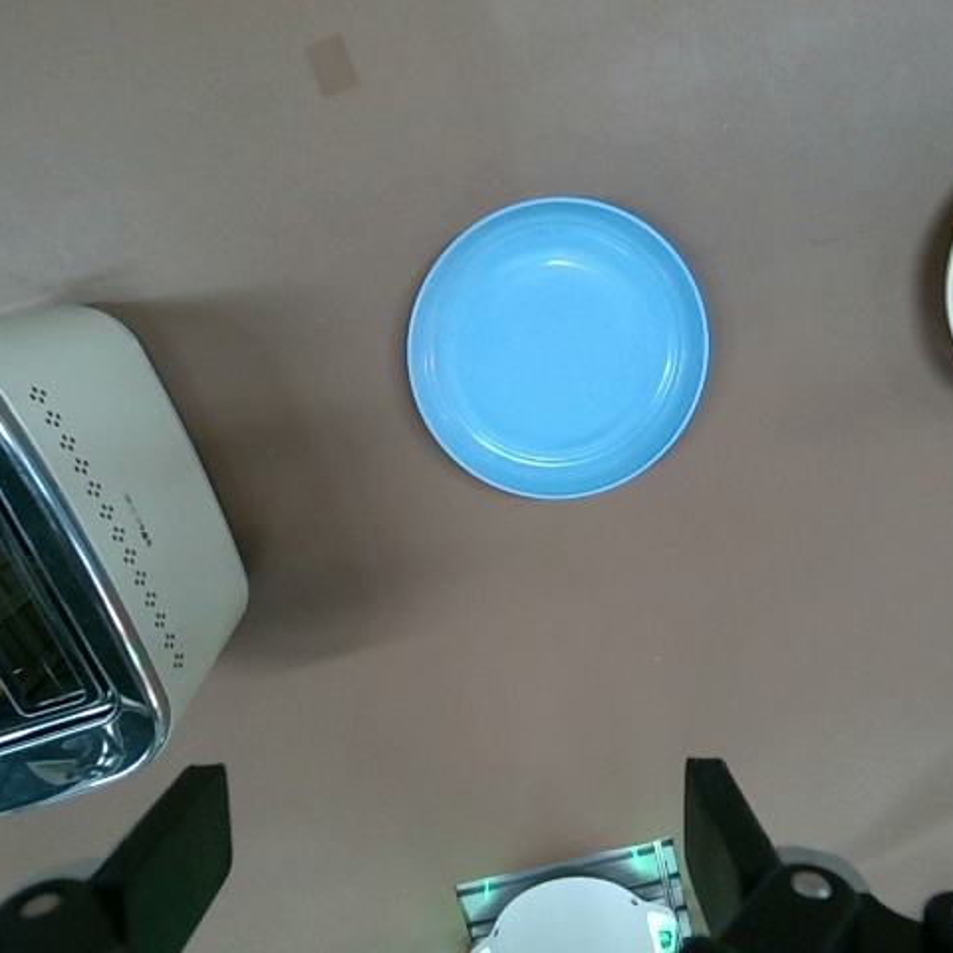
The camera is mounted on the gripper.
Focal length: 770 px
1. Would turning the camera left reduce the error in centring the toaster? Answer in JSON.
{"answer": "yes"}
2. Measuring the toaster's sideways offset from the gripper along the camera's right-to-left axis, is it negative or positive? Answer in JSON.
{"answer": "positive"}
